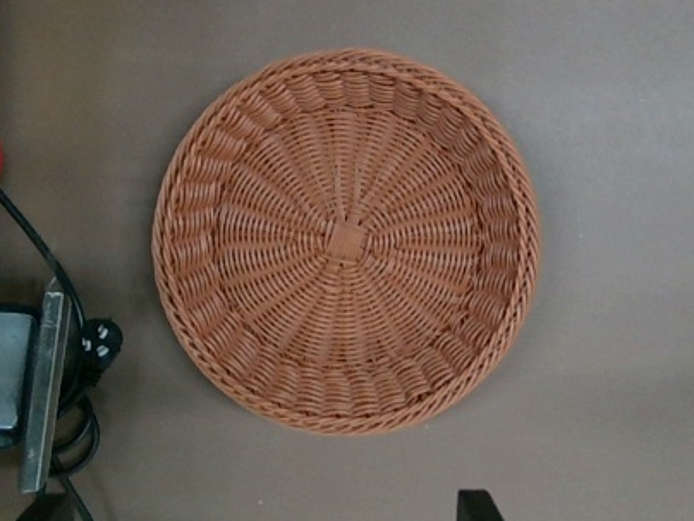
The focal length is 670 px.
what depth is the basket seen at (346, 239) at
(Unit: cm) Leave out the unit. 54.0
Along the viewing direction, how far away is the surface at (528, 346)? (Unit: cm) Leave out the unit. 56.6
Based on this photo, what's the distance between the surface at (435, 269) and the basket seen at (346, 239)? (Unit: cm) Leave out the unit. 7.7
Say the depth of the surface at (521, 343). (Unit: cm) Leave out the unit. 56.6
